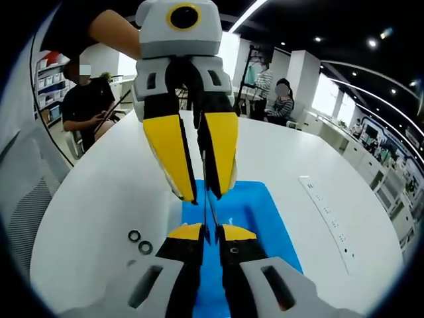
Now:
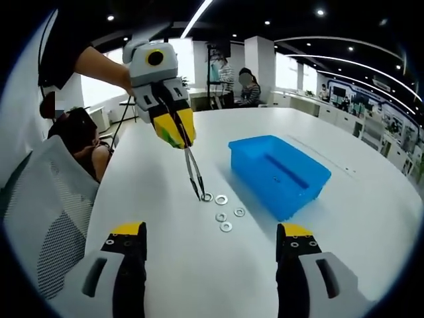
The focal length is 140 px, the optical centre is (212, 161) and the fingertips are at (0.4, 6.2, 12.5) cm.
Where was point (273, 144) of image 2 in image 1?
[261, 196]
